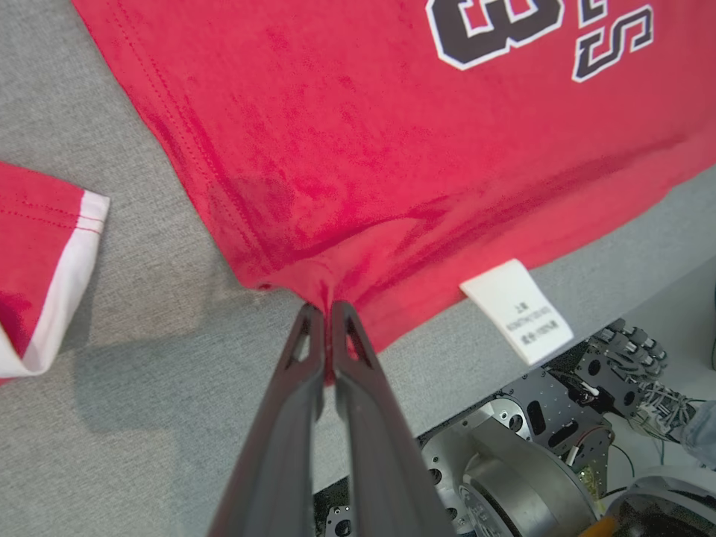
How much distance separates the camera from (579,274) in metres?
0.256

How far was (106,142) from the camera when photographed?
14.3 centimetres

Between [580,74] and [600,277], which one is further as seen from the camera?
[600,277]

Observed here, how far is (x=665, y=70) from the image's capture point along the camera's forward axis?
0.750 feet

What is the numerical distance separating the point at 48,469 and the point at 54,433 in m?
0.019

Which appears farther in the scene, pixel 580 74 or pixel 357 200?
pixel 580 74

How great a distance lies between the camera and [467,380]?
0.239 meters

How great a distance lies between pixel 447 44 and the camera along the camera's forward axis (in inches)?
7.11

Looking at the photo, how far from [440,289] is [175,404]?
5.47 inches

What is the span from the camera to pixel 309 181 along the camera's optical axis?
0.552 ft

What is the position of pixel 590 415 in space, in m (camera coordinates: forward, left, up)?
(0.593, -0.364, -0.230)

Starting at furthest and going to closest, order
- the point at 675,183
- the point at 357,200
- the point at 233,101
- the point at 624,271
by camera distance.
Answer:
1. the point at 624,271
2. the point at 675,183
3. the point at 357,200
4. the point at 233,101

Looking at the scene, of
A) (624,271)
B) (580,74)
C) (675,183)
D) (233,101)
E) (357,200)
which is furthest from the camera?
(624,271)

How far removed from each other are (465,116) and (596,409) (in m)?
0.595

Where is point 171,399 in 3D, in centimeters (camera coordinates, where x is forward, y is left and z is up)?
(17.1, 8.8, -6.2)

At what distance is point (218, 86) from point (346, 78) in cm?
5.7

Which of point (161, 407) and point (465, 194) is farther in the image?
point (465, 194)

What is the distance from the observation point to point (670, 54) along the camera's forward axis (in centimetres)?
22.7

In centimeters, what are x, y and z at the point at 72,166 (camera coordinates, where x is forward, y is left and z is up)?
(14.1, 11.6, 4.1)

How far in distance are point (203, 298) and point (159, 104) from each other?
0.085 metres

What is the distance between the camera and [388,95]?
175mm

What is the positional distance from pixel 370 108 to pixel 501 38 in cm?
8.3

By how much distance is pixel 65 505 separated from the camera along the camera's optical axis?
0.163m
